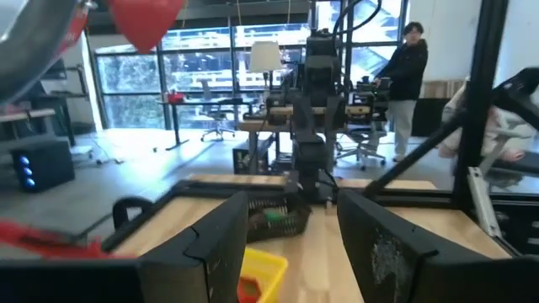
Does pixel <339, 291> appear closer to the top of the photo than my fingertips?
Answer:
No
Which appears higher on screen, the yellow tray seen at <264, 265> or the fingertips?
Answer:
The fingertips
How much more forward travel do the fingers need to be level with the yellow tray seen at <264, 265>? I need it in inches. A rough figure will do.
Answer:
Roughly 9 inches
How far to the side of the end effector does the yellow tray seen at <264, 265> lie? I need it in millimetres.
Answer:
20 millimetres to the left
